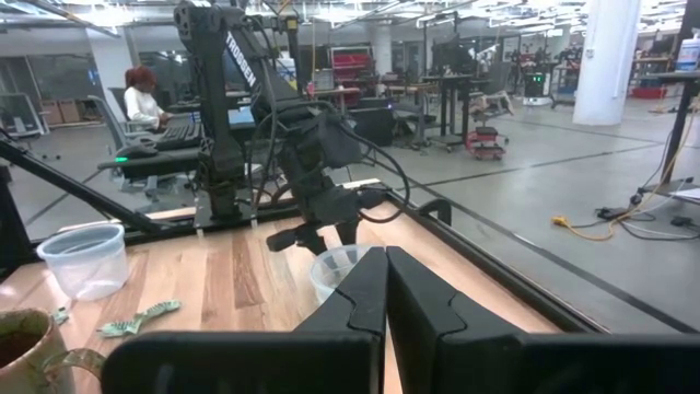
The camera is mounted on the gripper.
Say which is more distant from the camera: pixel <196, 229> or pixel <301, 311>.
Pixel <196, 229>
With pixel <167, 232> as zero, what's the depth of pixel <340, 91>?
About 157.1 inches
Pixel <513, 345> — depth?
About 1.5 inches
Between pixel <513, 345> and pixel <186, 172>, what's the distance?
About 49.7 inches
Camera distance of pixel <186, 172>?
About 45.9 inches
